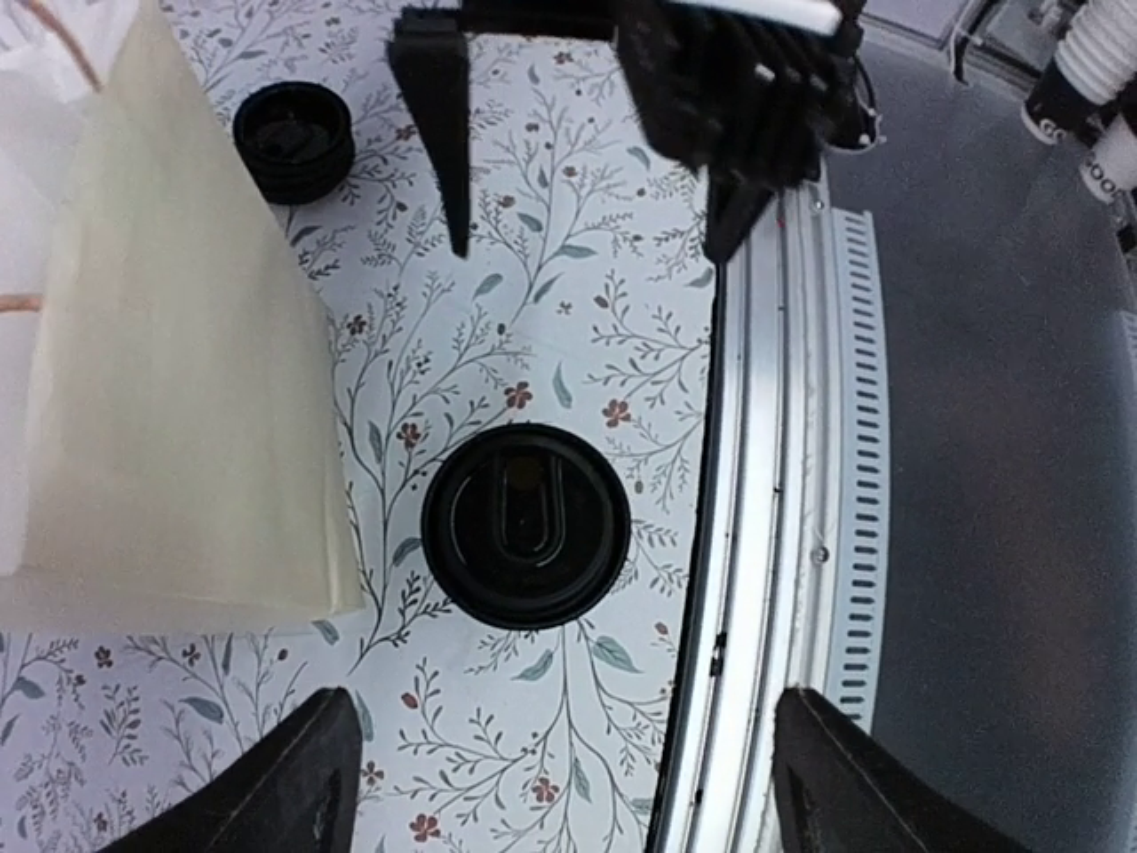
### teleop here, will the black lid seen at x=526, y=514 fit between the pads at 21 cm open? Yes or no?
yes

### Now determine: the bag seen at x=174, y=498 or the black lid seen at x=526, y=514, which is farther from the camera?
the black lid

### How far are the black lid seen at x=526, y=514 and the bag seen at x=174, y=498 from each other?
136 mm

